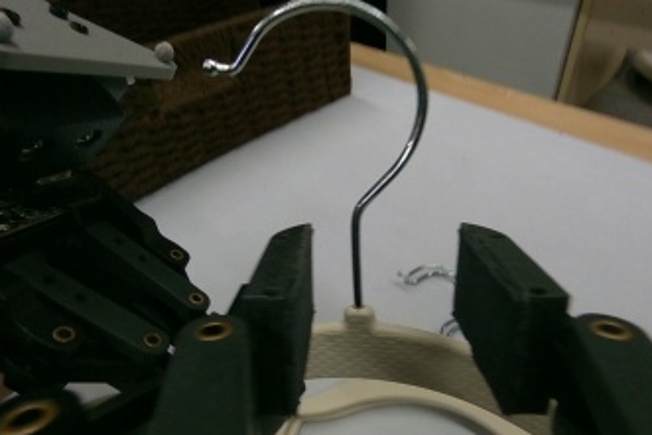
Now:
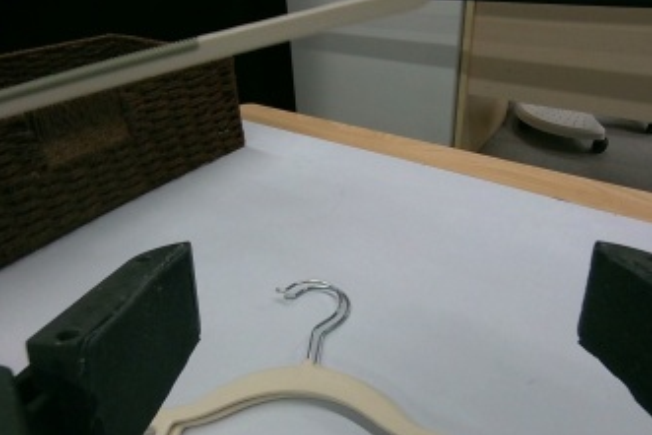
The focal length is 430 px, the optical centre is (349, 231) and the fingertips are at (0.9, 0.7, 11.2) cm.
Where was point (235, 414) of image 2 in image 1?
[355, 414]
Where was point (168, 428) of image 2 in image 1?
[290, 420]
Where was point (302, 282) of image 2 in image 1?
[426, 267]
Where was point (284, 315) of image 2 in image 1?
[405, 301]
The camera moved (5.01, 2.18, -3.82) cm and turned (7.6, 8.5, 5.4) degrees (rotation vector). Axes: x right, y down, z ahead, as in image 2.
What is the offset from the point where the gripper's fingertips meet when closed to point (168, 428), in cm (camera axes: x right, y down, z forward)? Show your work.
In image 1: (290, 420)
Lens distortion: small
Without the rotation = (290, 420) rotated by (-7.6, -8.5, -5.4) degrees = (239, 509)
Disparity in y = 509 − 428 = 81 px
Pixels from centre = 509 − 231 = 278 px
Depth = (focal length × move down − pixels from centre × move ahead) / disparity = (430 × 2.18 − 278 × (-3.82)) / 81 = (937.4 − (-1061.96)) / 81 = 1999.36 / 81 = 24.7 cm
Right of the camera = (x − centre x) × depth / focal length = (168 − 349) × 24.7 / 430 = -10.4 cm
Down from the camera = (y − centre y) × depth / focal length = (428 − 231) × 24.7 / 430 = 11.3 cm
From the fingertips = (right, down, depth) − fingertips = (-10.4, 11.3, 24.7) − (0.9, 0.7, 11.2) = (-11.3, 10.6, 13.5) cm
Would the fingertips close on that exact spot? no
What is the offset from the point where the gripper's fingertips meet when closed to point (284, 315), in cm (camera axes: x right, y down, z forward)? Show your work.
In image 1: (405, 301)
Lens distortion: small
Without the rotation = (405, 301) rotated by (-7.6, -8.5, -5.4) degrees = (351, 357)
Disparity in x = 351 − 284 = 67 px
Pixels from centre = 351 − 349 = 2 px
Depth = (focal length × move right − pixels from centre × move ahead) / disparity = (430 × 5.01 − 2 × (-3.82)) / 67 = (2154.3 − (-7.64)) / 67 = 2161.94 / 67 = 32.3 cm
Right of the camera = (x − centre x) × depth / focal length = (284 − 349) × 32.3 / 430 = -4.9 cm
Down from the camera = (y − centre y) × depth / focal length = (315 − 231) × 32.3 / 430 = 6.3 cm
From the fingertips = (right, down, depth) − fingertips = (-4.9, 6.3, 32.3) − (0.9, 0.7, 11.2) = (-5.8, 5.6, 21.1) cm
Would the fingertips close on that exact spot? no
